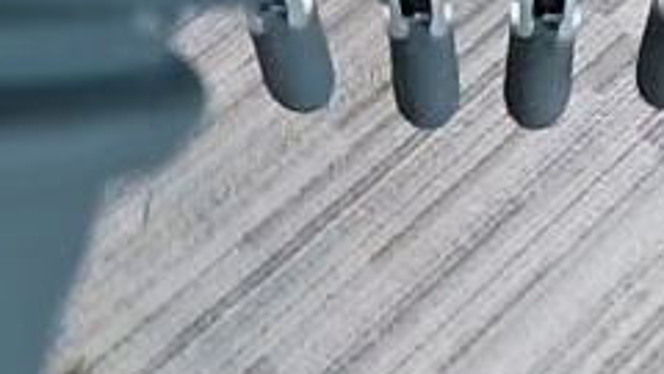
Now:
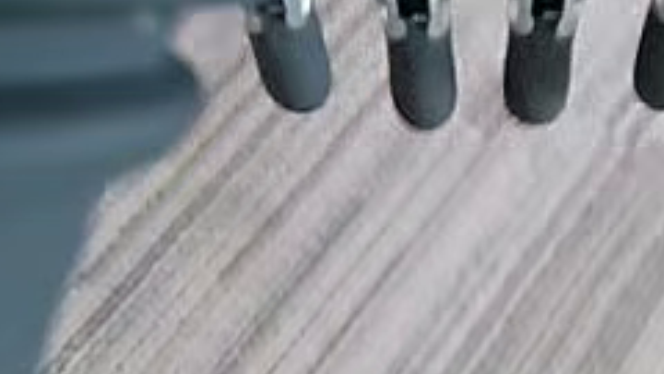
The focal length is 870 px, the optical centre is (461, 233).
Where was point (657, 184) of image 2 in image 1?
out of view
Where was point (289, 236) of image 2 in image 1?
[440, 231]
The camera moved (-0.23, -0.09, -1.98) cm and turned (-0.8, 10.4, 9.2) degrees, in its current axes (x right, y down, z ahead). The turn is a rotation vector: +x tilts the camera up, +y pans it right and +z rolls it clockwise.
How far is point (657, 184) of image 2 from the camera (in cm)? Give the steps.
Same point in image 1: out of view, so can't triangulate
Depth ≈ 69.4 cm
